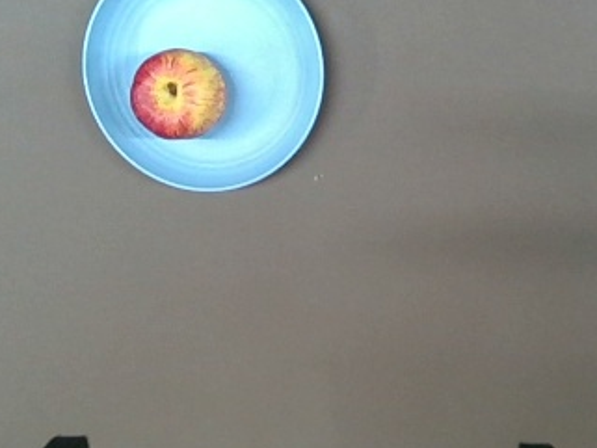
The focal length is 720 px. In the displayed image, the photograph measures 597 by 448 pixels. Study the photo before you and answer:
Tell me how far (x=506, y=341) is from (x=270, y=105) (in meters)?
0.305

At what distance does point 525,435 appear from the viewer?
685 mm

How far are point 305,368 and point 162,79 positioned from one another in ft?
0.984

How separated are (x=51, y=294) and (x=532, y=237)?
17.57 inches

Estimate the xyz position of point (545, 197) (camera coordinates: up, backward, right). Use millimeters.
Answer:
(23, -620, 218)

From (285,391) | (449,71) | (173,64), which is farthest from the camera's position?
(285,391)

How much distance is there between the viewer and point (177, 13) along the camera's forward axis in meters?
0.605

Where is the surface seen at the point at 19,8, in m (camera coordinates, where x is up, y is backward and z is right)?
(0.182, -0.619, -0.234)

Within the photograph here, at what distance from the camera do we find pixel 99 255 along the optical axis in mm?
674

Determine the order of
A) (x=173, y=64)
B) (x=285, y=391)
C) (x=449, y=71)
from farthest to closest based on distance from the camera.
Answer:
(x=285, y=391)
(x=449, y=71)
(x=173, y=64)

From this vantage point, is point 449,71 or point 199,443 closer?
point 449,71

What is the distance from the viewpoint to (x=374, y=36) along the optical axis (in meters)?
0.597

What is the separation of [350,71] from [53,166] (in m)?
0.277

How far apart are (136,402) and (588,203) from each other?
0.464 metres

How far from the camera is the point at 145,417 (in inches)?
28.23

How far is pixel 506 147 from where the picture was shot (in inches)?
24.09

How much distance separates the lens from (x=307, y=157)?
2.069 ft

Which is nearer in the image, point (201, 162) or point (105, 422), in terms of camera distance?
point (201, 162)

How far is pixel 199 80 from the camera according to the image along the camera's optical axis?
1.835 feet

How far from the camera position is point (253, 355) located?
688mm

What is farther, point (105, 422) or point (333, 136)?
point (105, 422)

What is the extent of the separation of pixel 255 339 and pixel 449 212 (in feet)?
0.706

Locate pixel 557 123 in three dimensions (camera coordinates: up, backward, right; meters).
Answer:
(0.086, -0.602, 0.222)
